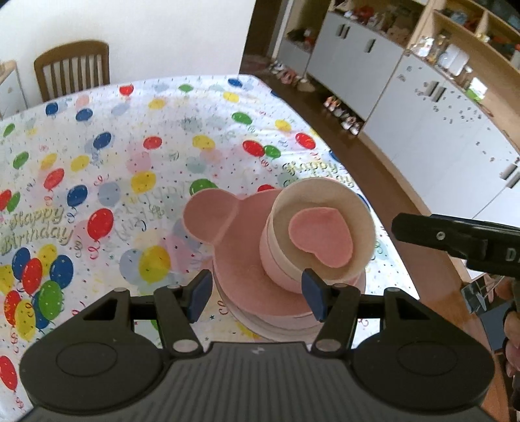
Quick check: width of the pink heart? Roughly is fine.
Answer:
77mm.
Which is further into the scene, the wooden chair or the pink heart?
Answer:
The wooden chair.
